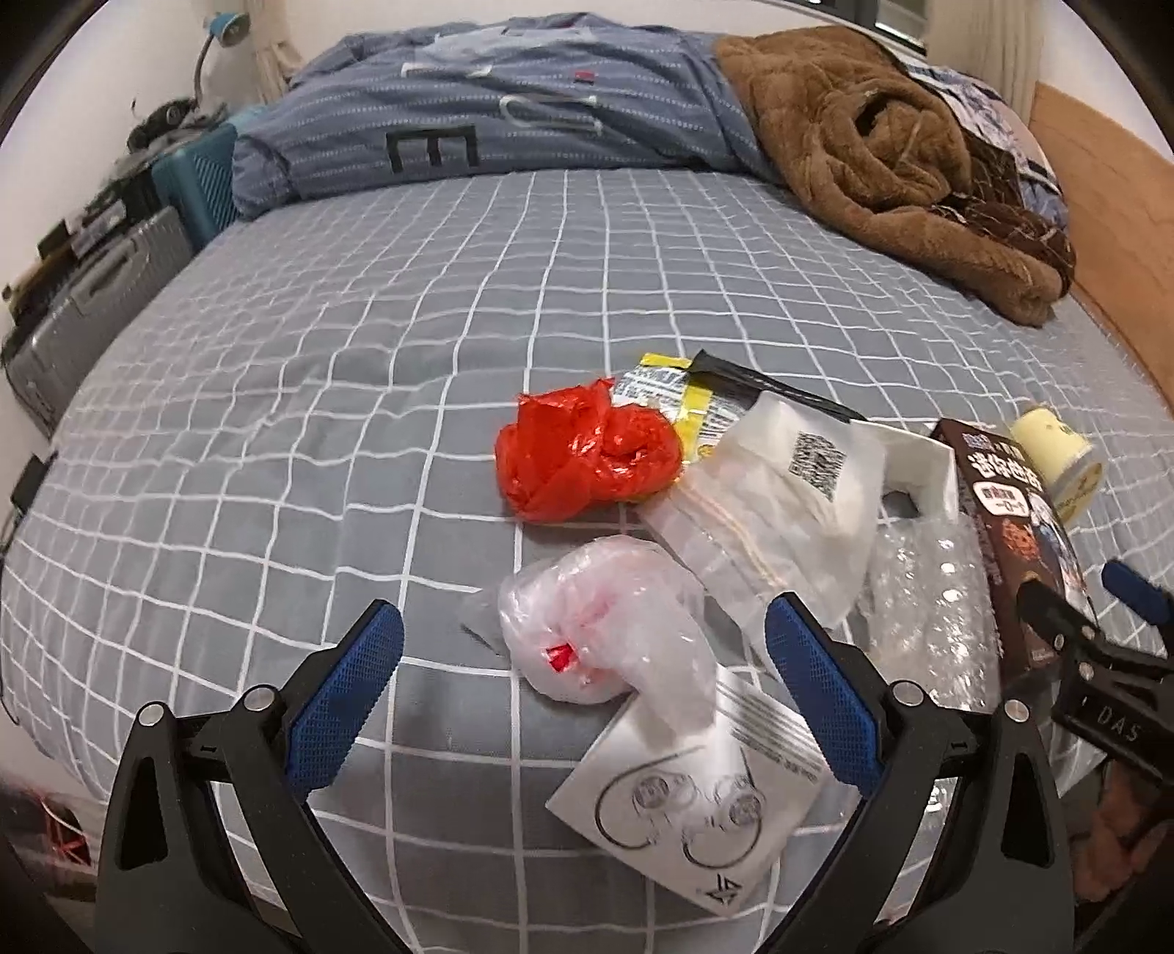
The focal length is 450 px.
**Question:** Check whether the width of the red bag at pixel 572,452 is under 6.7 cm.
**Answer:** Yes.

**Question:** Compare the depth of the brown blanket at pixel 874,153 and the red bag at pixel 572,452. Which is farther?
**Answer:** The brown blanket sits farther back.

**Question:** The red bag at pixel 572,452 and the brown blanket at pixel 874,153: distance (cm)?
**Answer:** Around 70.9 cm.

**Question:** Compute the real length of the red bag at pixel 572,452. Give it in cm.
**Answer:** Somewhere around 7.4 cm.

